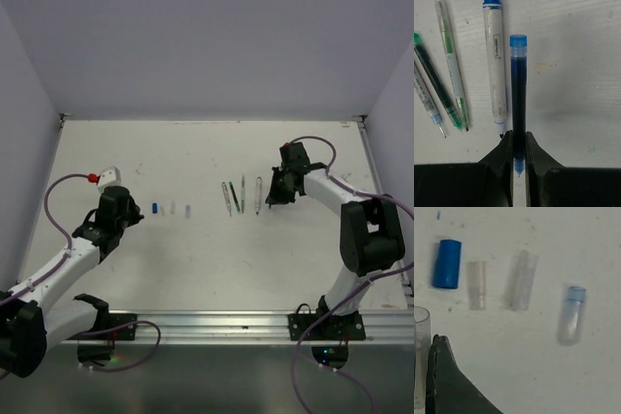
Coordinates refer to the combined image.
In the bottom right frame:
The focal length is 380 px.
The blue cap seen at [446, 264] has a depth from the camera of 240 millimeters.
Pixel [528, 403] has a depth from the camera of 280 millimeters.
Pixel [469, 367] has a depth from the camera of 258 millimeters.
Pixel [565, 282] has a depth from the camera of 298 millimeters.
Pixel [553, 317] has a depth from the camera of 292 millimeters.
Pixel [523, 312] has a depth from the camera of 278 millimeters.
